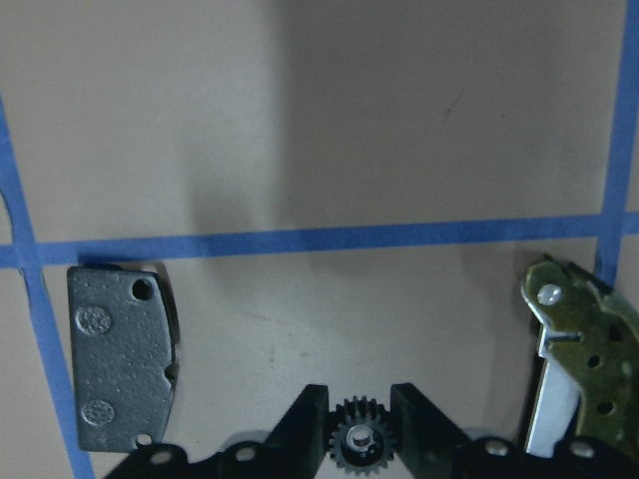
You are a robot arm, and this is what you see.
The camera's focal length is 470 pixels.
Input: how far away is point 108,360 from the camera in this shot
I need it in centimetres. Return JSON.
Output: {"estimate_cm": 19.8}
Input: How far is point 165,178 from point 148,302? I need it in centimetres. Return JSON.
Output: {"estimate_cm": 5.2}
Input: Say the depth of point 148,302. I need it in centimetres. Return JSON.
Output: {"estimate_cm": 19.2}
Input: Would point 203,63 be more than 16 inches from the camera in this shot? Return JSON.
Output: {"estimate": false}
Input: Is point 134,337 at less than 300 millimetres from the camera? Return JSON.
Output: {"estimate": true}
